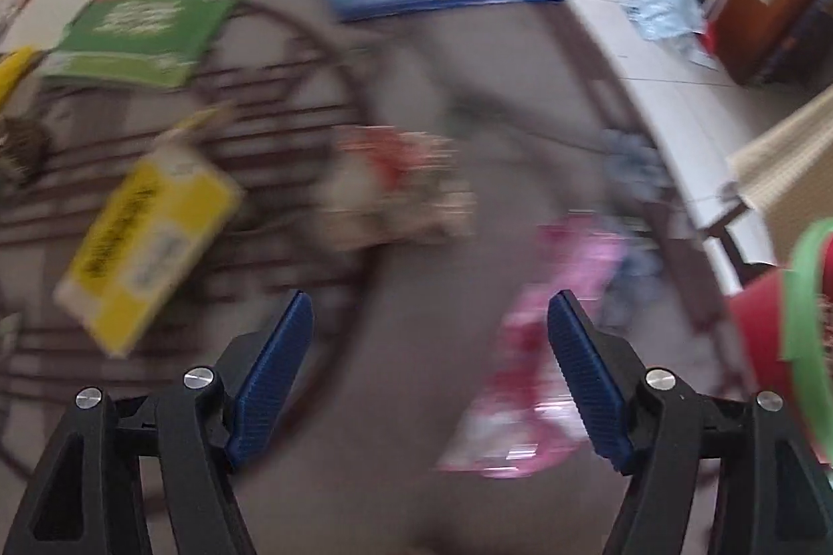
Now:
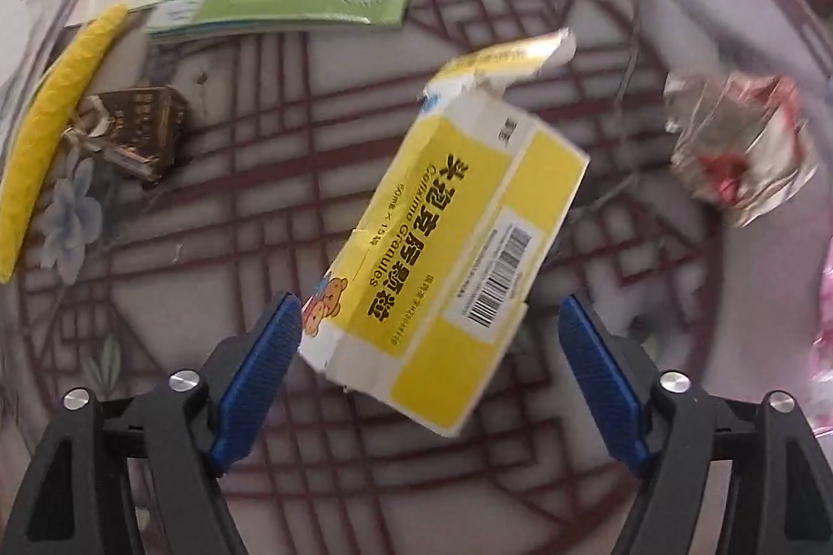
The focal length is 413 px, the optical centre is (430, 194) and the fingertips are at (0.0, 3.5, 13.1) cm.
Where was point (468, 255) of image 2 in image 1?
[144, 248]
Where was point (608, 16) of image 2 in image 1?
[340, 81]
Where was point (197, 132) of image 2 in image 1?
[53, 154]
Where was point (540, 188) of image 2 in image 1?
[196, 210]
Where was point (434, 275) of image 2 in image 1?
[124, 258]
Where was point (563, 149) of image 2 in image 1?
[217, 186]
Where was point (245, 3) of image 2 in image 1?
[96, 63]
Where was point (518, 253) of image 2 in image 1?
[172, 251]
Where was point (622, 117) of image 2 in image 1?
[311, 164]
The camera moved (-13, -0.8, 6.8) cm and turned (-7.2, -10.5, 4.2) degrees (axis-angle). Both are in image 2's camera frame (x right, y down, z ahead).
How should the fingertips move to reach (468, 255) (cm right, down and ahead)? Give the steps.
Match in image 1: (144, 248)
Lens distortion: too large to triangulate
Depth by eye ≈ 13.9 cm
Right of the camera = (x − centre x) × depth / focal length = (468 − 430) × 13.9 / 413 = 1.3 cm
Down from the camera = (y − centre y) × depth / focal length = (255 − 194) × 13.9 / 413 = 2.1 cm
Offset = (right, down, depth) − fingertips = (1.3, 2.1, 13.9) − (0.0, 3.5, 13.1) = (1.3, -1.4, 0.8) cm
Between the fingers? maybe
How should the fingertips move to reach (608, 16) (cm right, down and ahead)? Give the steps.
Match in image 1: (340, 81)
Lens distortion: too large to triangulate
Depth by eye ≈ 22.0 cm
Right of the camera ≈ 10.9 cm
Down from the camera ≈ -11.0 cm
Offset = (right, down, depth) − fingertips = (10.9, -11.0, 22.0) − (0.0, 3.5, 13.1) = (10.9, -14.5, 8.9) cm
Between the fingers? no
